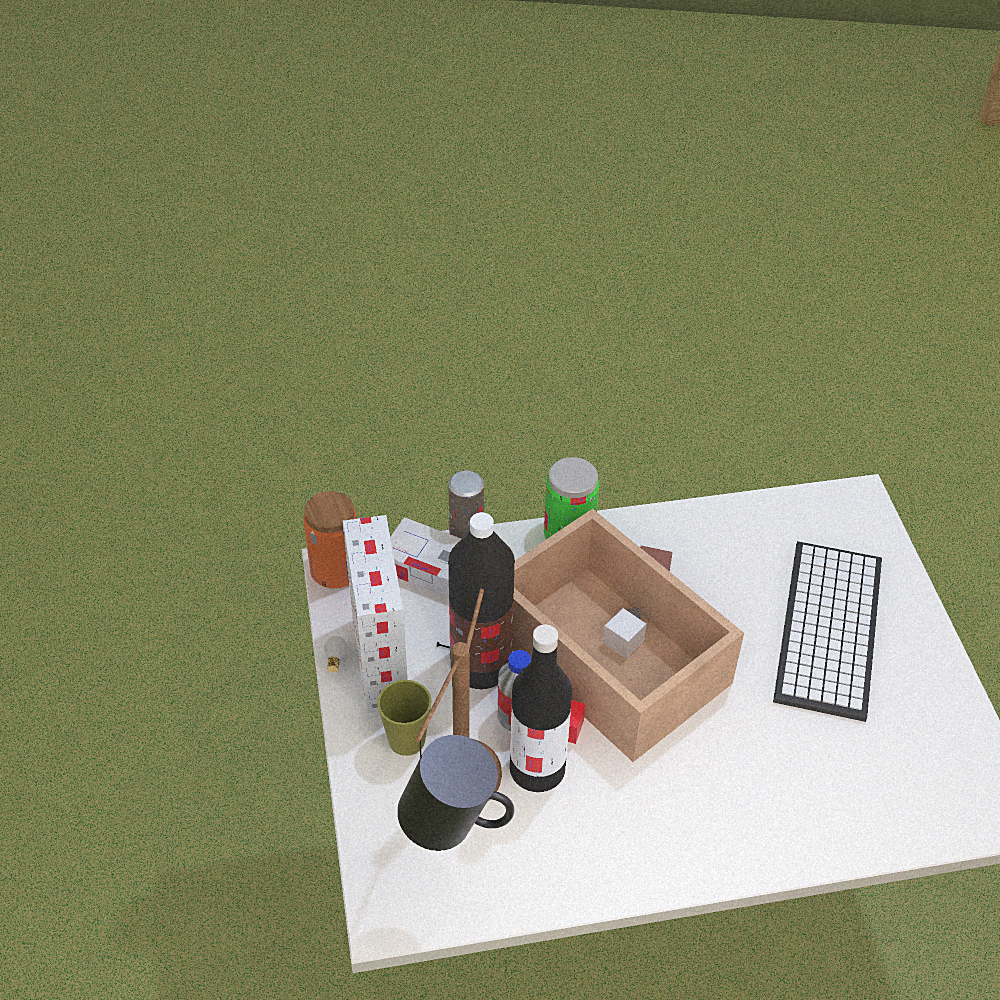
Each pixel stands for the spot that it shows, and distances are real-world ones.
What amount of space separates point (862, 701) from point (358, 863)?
73.4 centimetres

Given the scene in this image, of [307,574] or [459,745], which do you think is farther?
[307,574]

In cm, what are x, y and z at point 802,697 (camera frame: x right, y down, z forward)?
(42.5, 27.8, 201.7)

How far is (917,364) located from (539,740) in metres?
2.207

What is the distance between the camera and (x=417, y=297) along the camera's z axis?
382.9 centimetres

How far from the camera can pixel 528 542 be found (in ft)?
7.290

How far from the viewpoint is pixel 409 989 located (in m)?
2.552

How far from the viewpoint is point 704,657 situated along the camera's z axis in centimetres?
193.2

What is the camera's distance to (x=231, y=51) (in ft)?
15.232

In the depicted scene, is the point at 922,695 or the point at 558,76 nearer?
the point at 922,695

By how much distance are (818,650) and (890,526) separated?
11.72 inches

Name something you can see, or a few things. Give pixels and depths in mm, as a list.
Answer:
- cup (404, 709): 1969 mm
- bulb (335, 652): 2042 mm

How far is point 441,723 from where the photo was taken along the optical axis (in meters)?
1.997

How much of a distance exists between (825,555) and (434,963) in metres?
1.046

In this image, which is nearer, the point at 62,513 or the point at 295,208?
the point at 62,513

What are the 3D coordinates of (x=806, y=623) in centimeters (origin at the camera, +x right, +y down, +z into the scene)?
(45.0, 18.1, 210.5)

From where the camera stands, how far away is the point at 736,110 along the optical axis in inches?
175.25

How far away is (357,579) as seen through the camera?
1.881m
